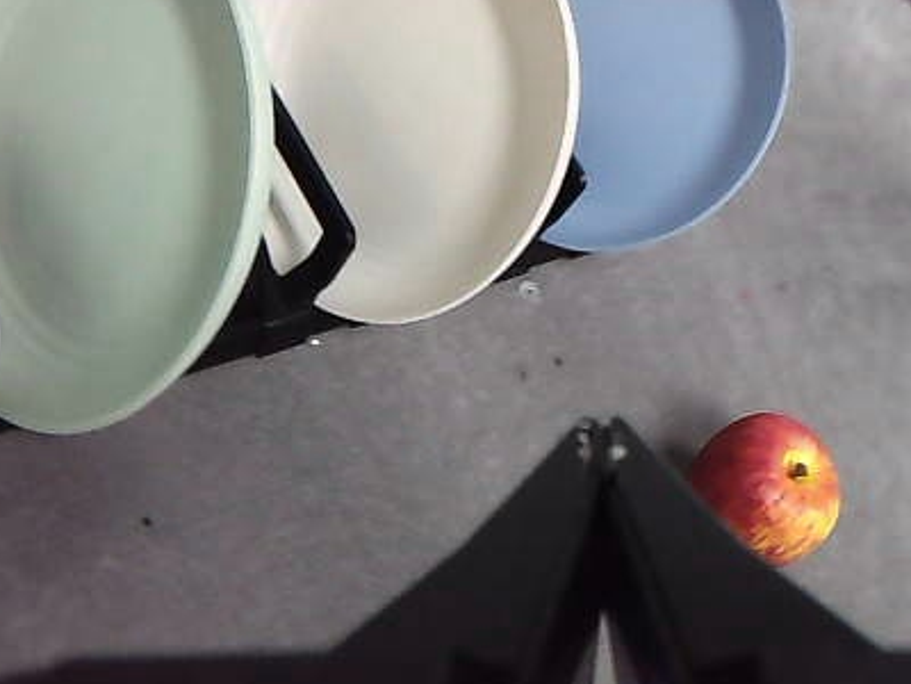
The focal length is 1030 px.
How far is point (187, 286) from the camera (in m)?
0.351
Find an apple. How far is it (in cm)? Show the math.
Pixel: (768, 486)
Edge pixels: (720, 429), (828, 537)
Span in pixels = sqrt((828 - 720)**2 + (537 - 429)**2) = 153 px
Actual span ~ 7.2 cm
Distance = focal length * actual span / span in pixels = 1030 * 7.2 / 153 = 48.5 cm
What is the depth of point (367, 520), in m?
0.447
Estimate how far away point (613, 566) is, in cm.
10.9
